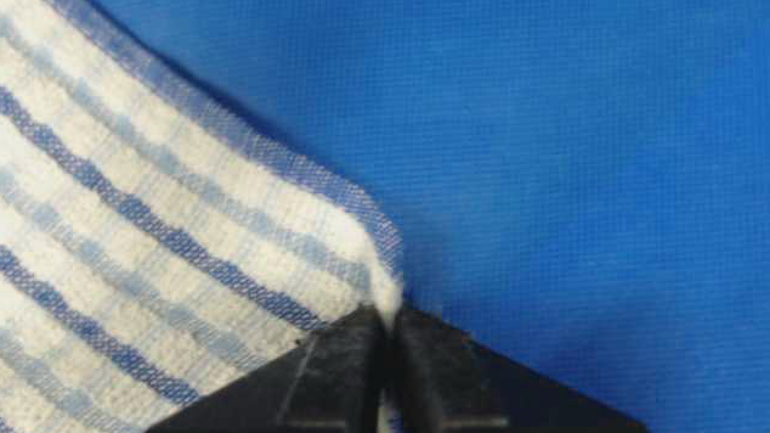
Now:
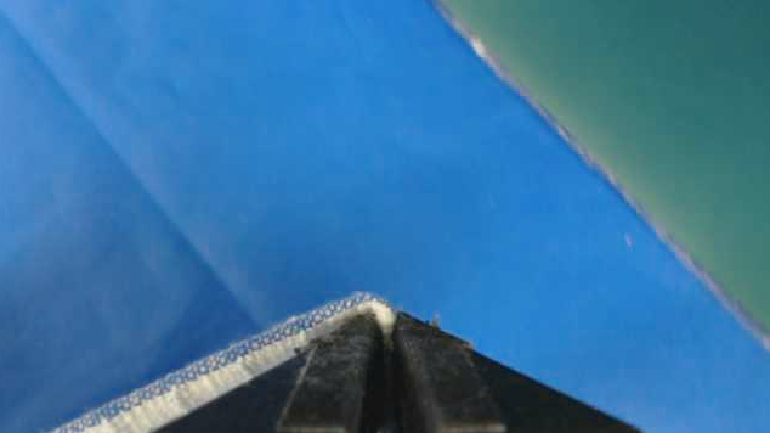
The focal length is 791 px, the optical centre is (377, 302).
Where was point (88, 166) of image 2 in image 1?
out of view
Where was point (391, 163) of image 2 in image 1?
out of view
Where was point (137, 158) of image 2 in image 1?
out of view
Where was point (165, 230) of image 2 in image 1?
out of view
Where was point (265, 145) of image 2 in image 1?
out of view
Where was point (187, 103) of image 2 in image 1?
out of view
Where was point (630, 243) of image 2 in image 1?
out of view
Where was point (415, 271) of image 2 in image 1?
out of view
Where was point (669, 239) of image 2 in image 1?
out of view
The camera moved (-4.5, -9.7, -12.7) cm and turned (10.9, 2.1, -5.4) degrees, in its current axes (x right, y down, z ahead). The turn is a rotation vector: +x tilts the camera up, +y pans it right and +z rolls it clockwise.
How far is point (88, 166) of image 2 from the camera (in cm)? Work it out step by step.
Match in image 1: out of view, so can't triangulate
Depth by eye ≈ 34.3 cm
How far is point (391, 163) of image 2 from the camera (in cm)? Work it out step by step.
Match in image 1: out of view, so can't triangulate
Depth by eye ≈ 34.1 cm
